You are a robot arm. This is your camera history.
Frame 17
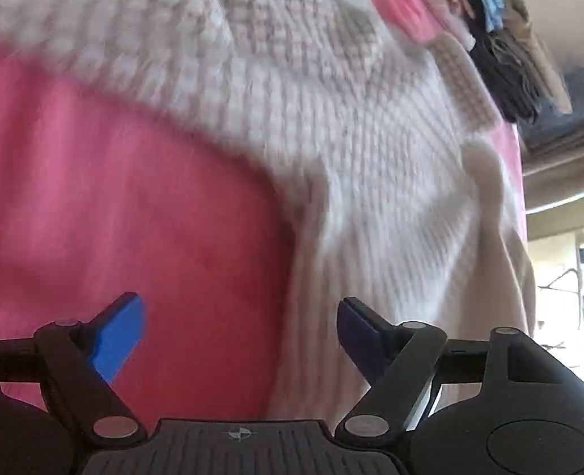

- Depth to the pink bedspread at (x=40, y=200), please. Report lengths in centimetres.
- About 13.1 cm.
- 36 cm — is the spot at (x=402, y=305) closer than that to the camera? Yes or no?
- Yes.
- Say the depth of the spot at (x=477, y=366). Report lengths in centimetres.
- About 9.9 cm.
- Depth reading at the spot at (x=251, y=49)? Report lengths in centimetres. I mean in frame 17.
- About 20.4 cm.
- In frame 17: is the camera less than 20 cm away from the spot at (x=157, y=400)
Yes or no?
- Yes.
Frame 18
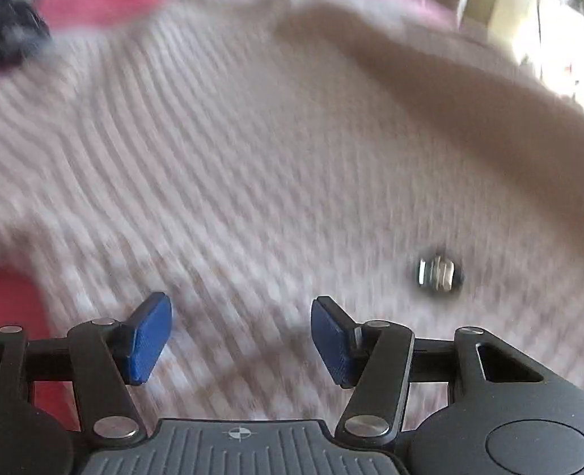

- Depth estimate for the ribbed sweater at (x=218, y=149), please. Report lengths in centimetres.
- About 22.7 cm.
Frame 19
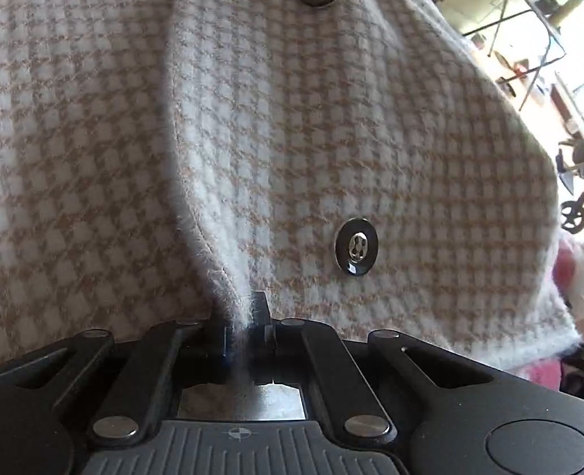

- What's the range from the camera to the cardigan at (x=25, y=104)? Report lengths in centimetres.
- About 14.1 cm.
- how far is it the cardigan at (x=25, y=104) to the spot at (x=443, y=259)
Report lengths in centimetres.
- About 20.5 cm.
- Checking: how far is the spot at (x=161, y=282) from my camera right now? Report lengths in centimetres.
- About 14.7 cm.
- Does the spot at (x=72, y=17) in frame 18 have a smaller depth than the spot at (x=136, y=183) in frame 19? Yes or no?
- No.
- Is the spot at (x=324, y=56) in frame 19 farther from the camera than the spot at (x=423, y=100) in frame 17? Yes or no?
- No.
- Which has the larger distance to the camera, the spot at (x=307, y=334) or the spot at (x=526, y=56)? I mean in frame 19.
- The spot at (x=526, y=56).
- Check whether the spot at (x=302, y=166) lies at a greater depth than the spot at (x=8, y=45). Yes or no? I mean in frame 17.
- Yes.
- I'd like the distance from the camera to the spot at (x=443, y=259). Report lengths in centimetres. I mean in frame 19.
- About 20.8 cm.
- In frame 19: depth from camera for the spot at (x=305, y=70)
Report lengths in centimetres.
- About 20.5 cm.
